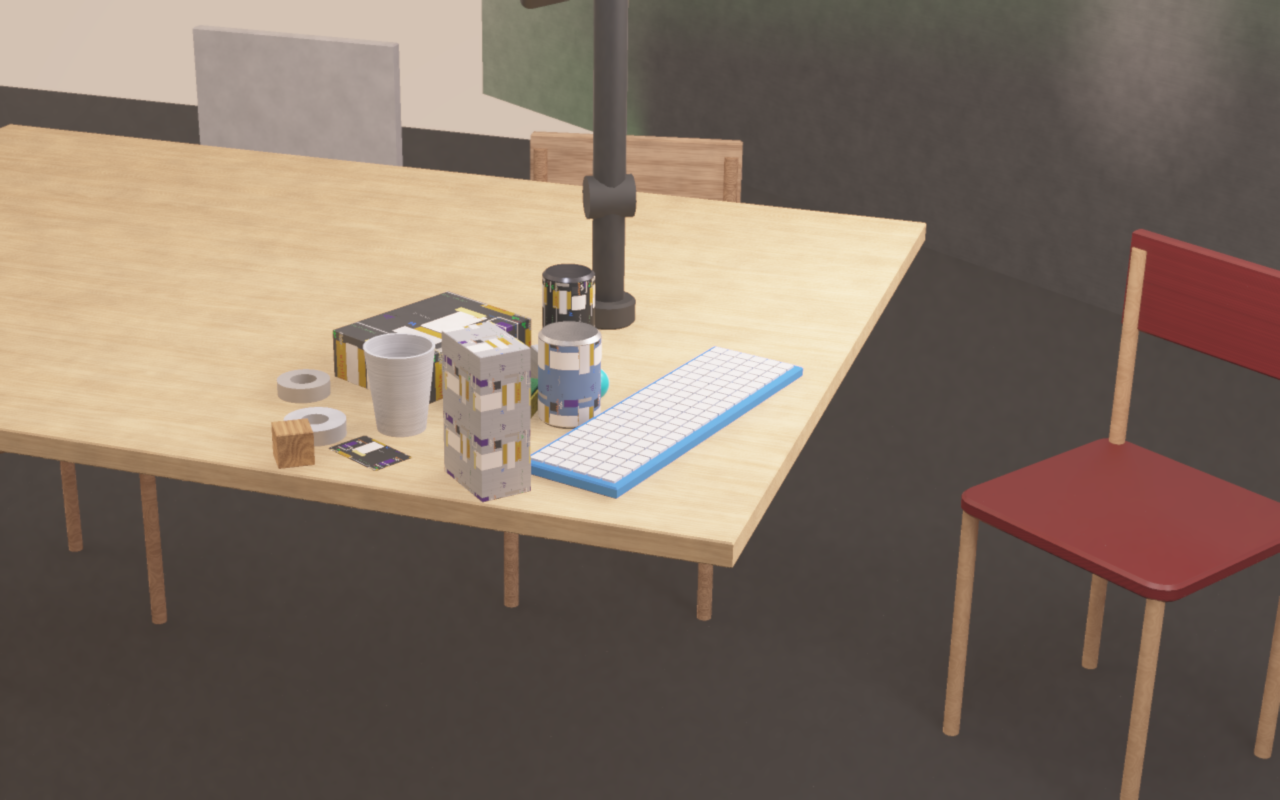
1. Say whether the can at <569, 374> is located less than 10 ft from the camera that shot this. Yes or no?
Yes
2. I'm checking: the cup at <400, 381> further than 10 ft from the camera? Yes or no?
No
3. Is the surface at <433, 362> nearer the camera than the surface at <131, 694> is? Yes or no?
Yes
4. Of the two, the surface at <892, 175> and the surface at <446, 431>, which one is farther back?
Looks like the surface at <892, 175>.
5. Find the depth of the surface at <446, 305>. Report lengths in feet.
Close to 8.2 ft.
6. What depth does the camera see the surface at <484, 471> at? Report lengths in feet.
Roughly 6.9 ft from the viewpoint.
